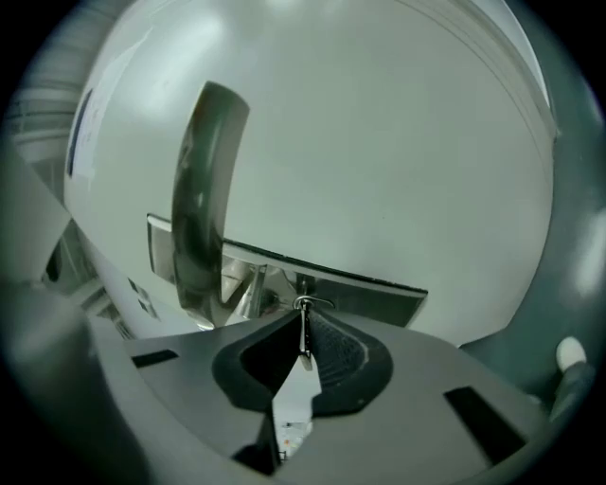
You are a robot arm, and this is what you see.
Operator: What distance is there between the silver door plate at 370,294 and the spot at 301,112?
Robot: About 7.1 inches
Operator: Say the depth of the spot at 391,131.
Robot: About 3.6 inches
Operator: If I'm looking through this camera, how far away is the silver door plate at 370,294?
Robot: About 5.5 inches
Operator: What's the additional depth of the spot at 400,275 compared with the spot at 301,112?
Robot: About 1.7 inches
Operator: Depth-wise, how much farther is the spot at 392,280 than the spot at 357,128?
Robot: About 1.6 inches
